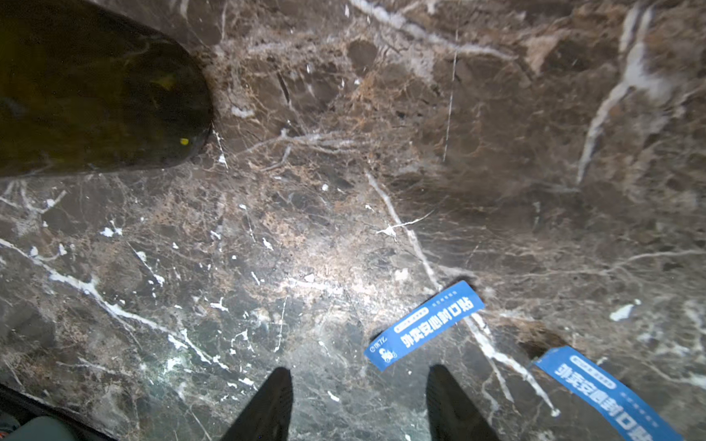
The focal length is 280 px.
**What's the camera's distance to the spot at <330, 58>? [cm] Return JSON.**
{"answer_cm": 15.3}

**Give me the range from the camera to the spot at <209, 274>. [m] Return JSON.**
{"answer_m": 0.208}

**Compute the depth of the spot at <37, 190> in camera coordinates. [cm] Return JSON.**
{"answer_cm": 24.2}

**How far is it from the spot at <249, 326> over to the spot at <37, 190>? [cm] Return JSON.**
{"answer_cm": 21.8}

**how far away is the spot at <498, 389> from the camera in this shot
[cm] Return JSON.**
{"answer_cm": 16.4}

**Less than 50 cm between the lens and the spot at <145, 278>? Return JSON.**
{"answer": true}

